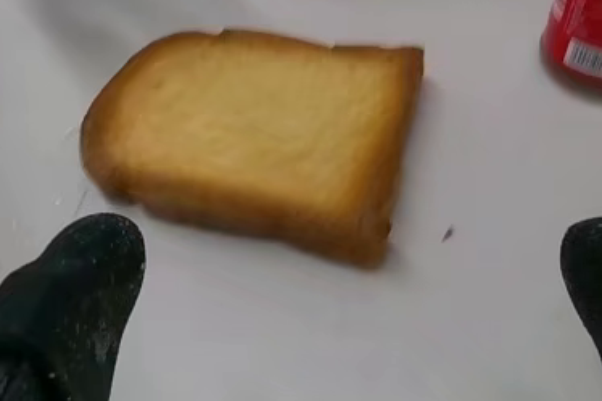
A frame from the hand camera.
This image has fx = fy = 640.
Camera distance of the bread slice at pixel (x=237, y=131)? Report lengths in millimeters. I'd estimate 272 mm.
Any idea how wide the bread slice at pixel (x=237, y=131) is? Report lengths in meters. 0.143 m wide.
